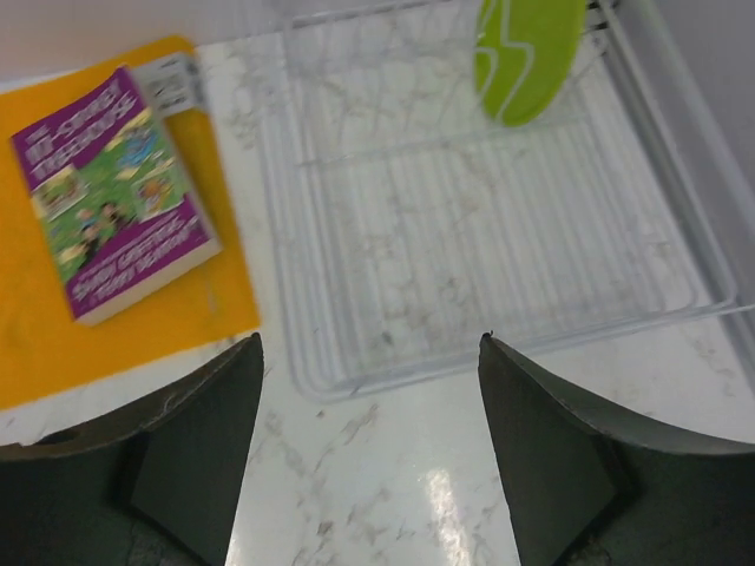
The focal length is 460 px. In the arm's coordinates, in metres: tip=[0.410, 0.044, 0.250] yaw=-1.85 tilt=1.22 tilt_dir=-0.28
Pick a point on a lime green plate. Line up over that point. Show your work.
Lime green plate: pixel (527, 38)
Going straight down, the gripper lands at: (374, 410)
Offset right in the picture ≈ 0.124 m
Offset up in the picture ≈ 0.275 m
Picture right, in the arm's axes = (cos(yaw), sin(yaw)) = (cos(-1.85), sin(-1.85)) = (-0.276, -0.961)
Picture up, in the arm's axes = (-sin(yaw), cos(yaw)) = (0.961, -0.276)
Move = offset right × picture right + offset up × picture up = 0.124 × (-0.276, -0.961) + 0.275 × (0.961, -0.276) = (0.230, -0.195) m
Goal = tip + move = (0.410, 0.044) + (0.230, -0.195) = (0.640, -0.151) m
Length of the move = √(0.230² + (-0.195)²) = 0.302 m
Lined up before moving (within 0.02 m)? 0.302 ≥ 0.02, so no
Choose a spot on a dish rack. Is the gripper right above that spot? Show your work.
Dish rack: pixel (437, 226)
Going straight down, the gripper lands at: (374, 410)
Offset right in the picture ≈ 0.057 m
Offset up in the picture ≈ 0.159 m
Picture right, in the arm's axes = (cos(yaw), sin(yaw)) = (cos(-1.85), sin(-1.85)) = (-0.276, -0.961)
Picture up, in the arm's axes = (-sin(yaw), cos(yaw)) = (0.961, -0.276)
Move = offset right × picture right + offset up × picture up = 0.057 × (-0.276, -0.961) + 0.159 × (0.961, -0.276) = (0.137, -0.099) m
Goal = tip + move = (0.410, 0.044) + (0.137, -0.099) = (0.547, -0.055) m
Length of the move = √(0.137² + (-0.099)²) = 0.169 m
Lined up (within 0.02 m)? 0.169 ≥ 0.02, so no
